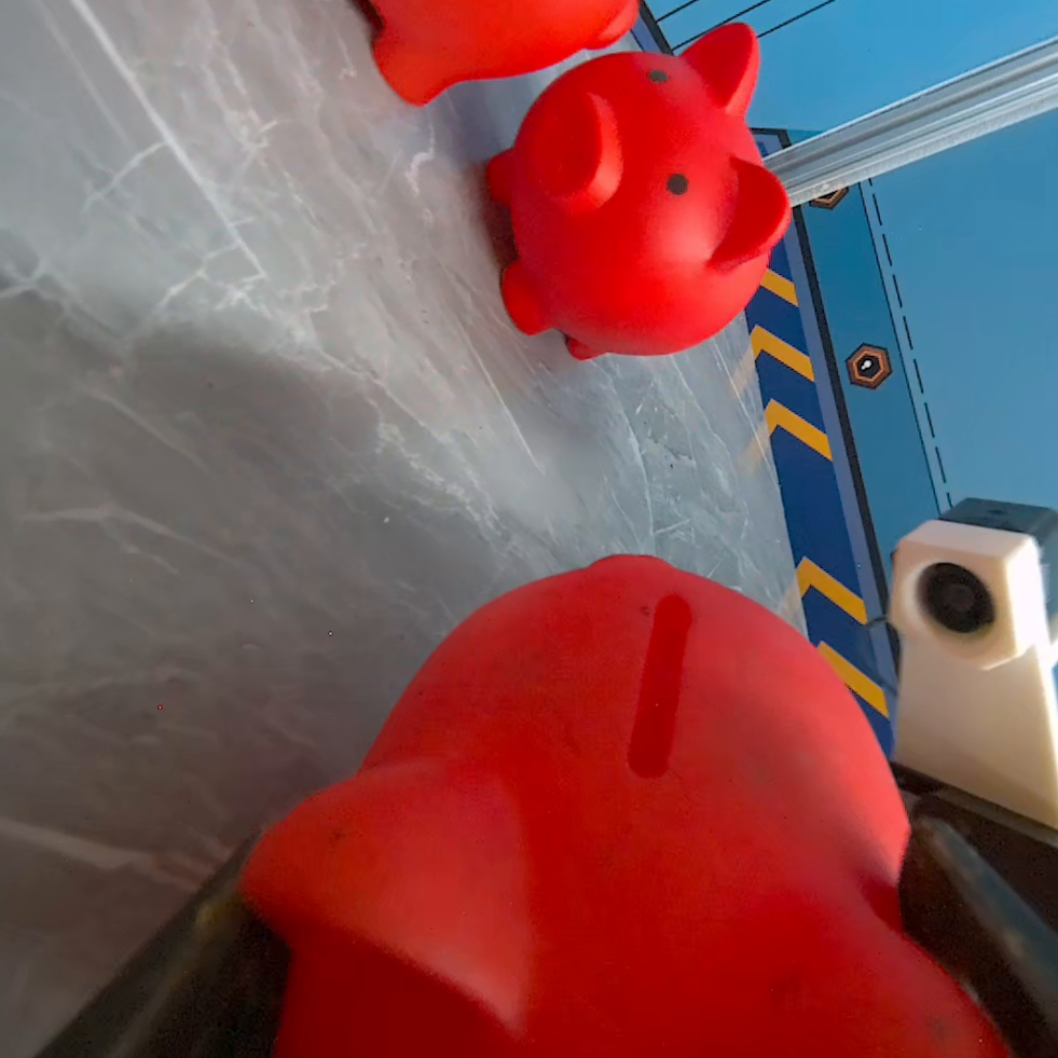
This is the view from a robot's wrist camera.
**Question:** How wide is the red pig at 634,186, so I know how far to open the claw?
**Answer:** 0.090 m wide.

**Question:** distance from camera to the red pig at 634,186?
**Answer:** Looks like 0.238 m.

